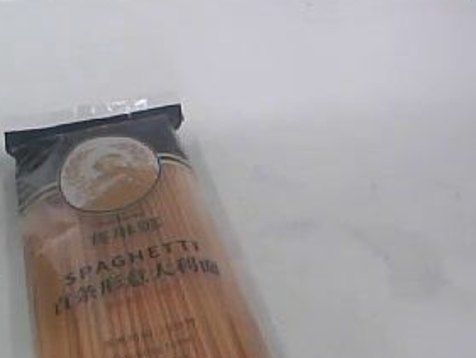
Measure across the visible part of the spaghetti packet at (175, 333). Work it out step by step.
Real span ≈ 8.9 cm
Opposite edges: (37, 349), (256, 324)
Span in pixels = √((256 - 37)² + (349 - 324)²) = 220 px
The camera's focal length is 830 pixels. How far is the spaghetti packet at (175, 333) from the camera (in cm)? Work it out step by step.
Depth = focal length × real span / span in pixels = 830 × 8.9 / 220 = 33.6 cm
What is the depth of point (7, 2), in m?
0.69
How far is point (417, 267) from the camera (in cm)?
39.6
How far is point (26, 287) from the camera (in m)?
0.40
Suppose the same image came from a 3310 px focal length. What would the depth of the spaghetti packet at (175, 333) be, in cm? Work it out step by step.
Depth = focal length × real span / span in pixels = 3310 × 8.9 / 220 = 133.9 cm
